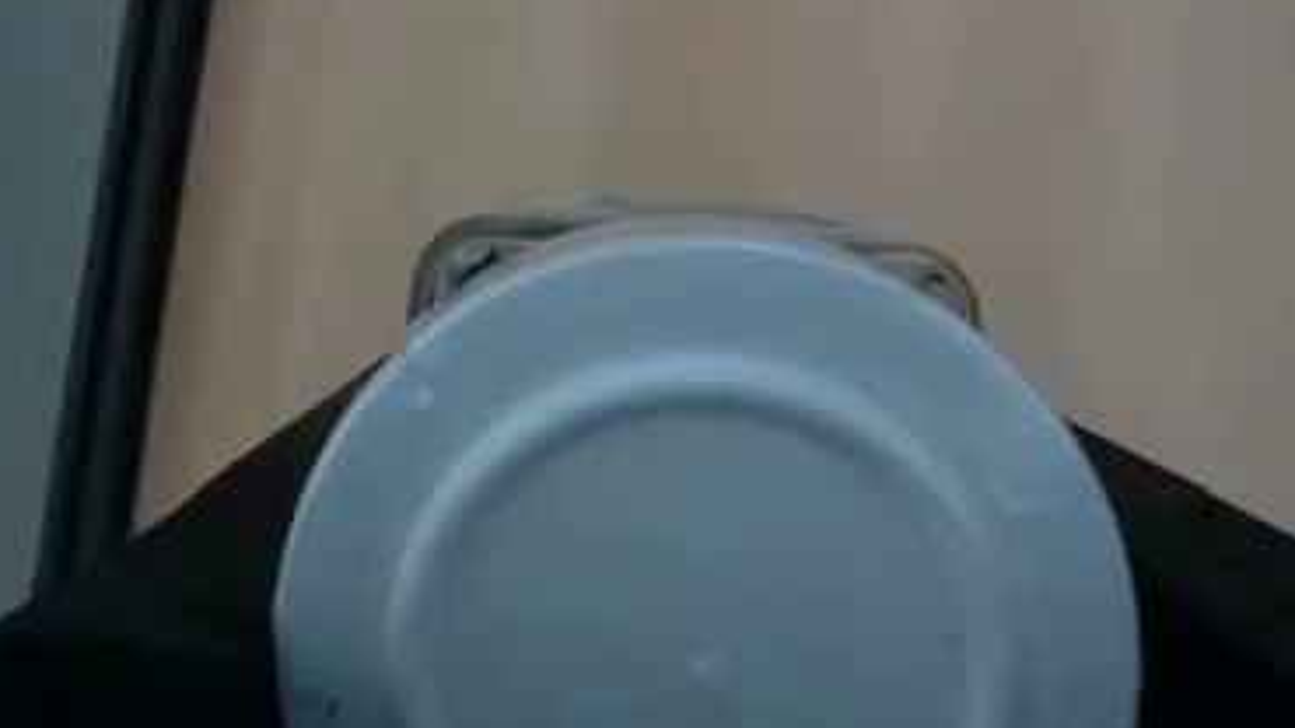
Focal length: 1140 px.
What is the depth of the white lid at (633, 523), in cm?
6.4
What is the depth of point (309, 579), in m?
0.064
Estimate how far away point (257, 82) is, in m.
0.362
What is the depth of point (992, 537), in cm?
6.2
